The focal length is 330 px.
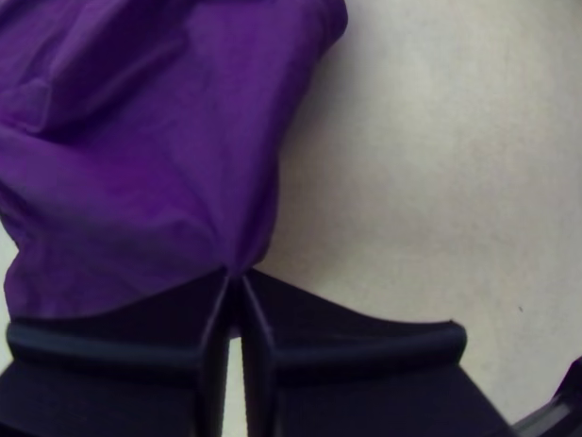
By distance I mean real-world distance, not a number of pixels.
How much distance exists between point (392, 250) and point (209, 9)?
0.148 metres

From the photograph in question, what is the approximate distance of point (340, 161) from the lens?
0.482ft

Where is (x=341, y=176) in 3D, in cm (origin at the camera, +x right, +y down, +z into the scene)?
(2.4, -1.9, 14.7)

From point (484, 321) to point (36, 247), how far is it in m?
0.253

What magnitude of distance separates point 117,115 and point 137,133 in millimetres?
19

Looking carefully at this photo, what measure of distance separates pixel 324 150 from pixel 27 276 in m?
0.195

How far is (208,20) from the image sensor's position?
137mm

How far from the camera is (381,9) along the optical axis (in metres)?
0.144

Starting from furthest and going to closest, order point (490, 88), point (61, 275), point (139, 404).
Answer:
point (61, 275) > point (490, 88) > point (139, 404)

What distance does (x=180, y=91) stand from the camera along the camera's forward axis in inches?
5.63

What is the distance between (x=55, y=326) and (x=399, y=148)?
0.143 metres

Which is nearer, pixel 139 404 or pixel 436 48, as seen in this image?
pixel 139 404

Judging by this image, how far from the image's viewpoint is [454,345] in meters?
0.044

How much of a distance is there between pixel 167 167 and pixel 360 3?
5.34 inches

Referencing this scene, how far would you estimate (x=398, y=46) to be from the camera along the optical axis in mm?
142

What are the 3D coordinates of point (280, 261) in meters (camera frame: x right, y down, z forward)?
(-0.005, 0.020, 0.151)

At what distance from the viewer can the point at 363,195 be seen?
0.145 meters

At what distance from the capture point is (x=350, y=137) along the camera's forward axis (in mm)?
146

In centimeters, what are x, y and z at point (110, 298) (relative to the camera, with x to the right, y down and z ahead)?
(-9.5, 4.5, 15.1)

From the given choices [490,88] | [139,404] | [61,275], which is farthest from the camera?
[61,275]

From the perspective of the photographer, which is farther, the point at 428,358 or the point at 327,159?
the point at 327,159

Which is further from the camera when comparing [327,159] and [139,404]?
[327,159]

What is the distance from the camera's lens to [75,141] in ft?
0.505
